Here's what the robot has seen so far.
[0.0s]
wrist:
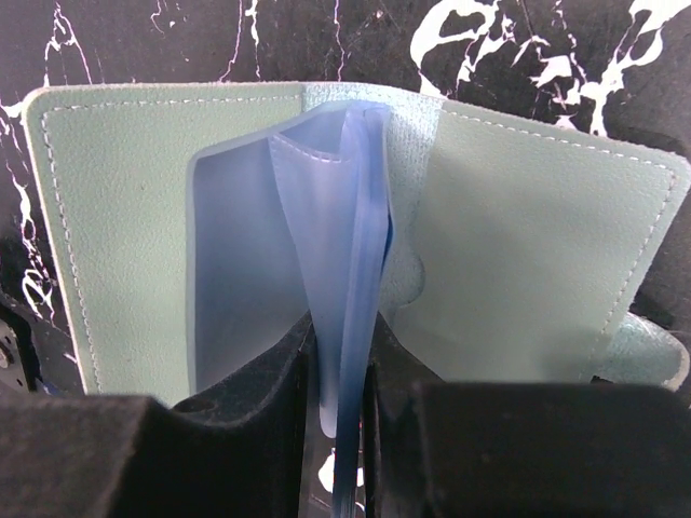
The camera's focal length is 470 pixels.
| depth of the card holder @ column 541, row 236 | 12.0 cm |
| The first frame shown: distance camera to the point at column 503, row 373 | 13.8 cm |
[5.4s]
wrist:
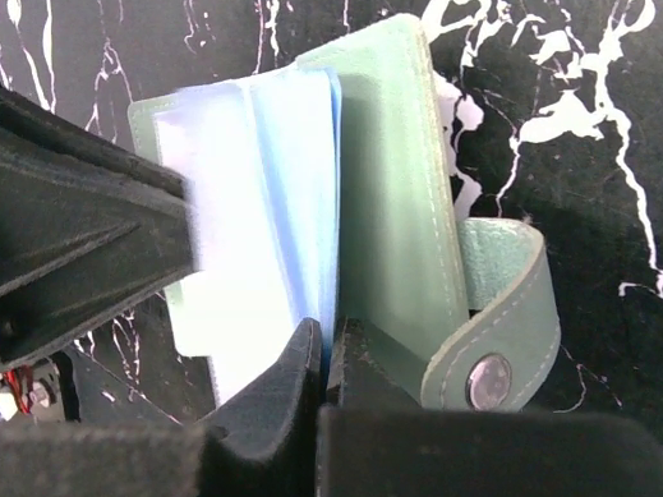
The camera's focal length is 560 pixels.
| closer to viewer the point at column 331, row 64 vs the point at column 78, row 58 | The point at column 331, row 64 |
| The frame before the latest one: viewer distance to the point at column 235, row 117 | 12.0 cm |
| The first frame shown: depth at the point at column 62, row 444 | 3.2 cm |
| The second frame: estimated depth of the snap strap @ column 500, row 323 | 10.7 cm |
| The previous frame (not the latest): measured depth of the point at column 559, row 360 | 12.9 cm |
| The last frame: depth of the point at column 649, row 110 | 11.7 cm |
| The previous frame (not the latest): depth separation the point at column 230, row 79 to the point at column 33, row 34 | 3.7 cm |
